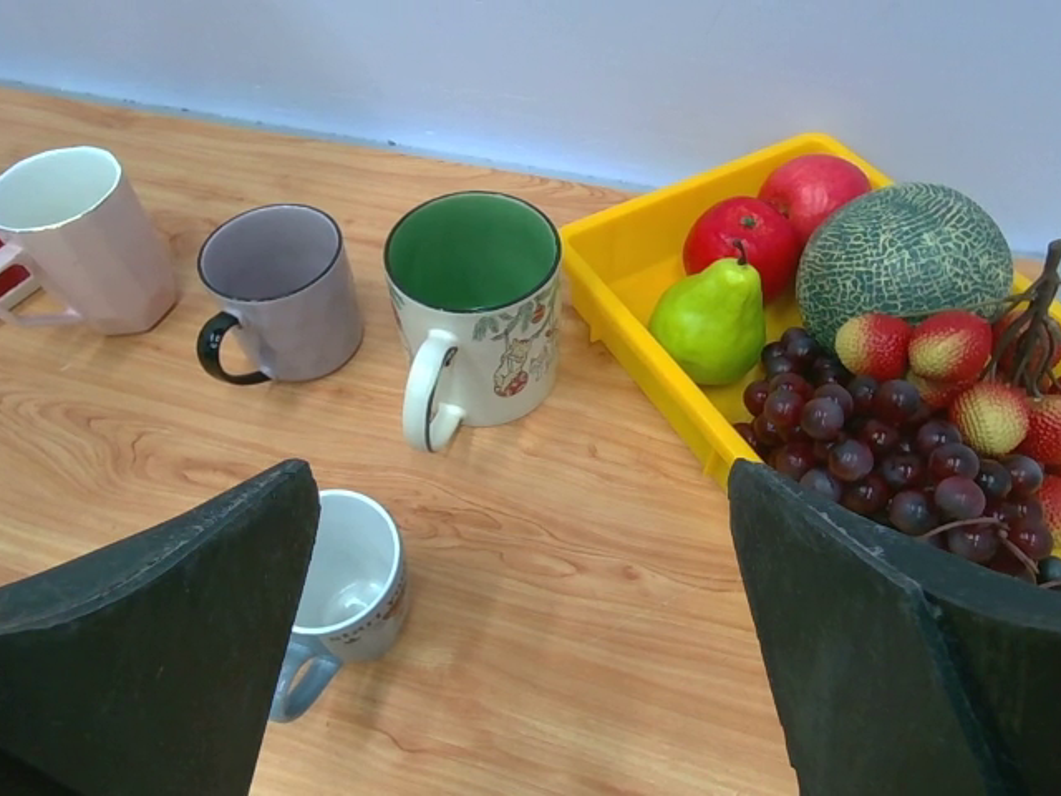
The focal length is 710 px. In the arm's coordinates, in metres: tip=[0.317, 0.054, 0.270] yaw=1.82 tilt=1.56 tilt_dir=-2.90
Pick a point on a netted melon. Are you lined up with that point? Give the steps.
Netted melon: at (909, 257)
Going straight down, the gripper lands at: (519, 757)
Offset right in the image ~ 0.216 m
Offset up in the image ~ 0.226 m
Image right, in the arm's axes = (cos(yaw), sin(yaw)) = (cos(1.82), sin(1.82)) = (-0.247, 0.969)
Image up, in the arm's axes = (-sin(yaw), cos(yaw)) = (-0.969, -0.247)
Move = offset right * image right + offset up * image up = 0.216 * (-0.247, 0.969) + 0.226 * (-0.969, -0.247) = (-0.272, 0.153) m
Target = tip + move = (0.317, 0.054) + (-0.272, 0.153) = (0.045, 0.207) m
Length of the move = sqrt((-0.272)**2 + 0.153**2) = 0.312 m
Lined up (within 0.02 m)? 0.312 >= 0.02, so no
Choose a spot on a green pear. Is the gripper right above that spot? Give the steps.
Green pear: at (708, 314)
Going straight down, the gripper lands at: (519, 757)
Offset right in the image ~ 0.113 m
Offset up in the image ~ 0.227 m
Image right, in the arm's axes = (cos(yaw), sin(yaw)) = (cos(1.82), sin(1.82)) = (-0.247, 0.969)
Image up, in the arm's axes = (-sin(yaw), cos(yaw)) = (-0.969, -0.247)
Move = offset right * image right + offset up * image up = 0.113 * (-0.247, 0.969) + 0.227 * (-0.969, -0.247) = (-0.248, 0.053) m
Target = tip + move = (0.317, 0.054) + (-0.248, 0.053) = (0.069, 0.107) m
Length of the move = sqrt((-0.248)**2 + 0.053**2) = 0.254 m
Lined up (within 0.02 m)? 0.254 >= 0.02, so no
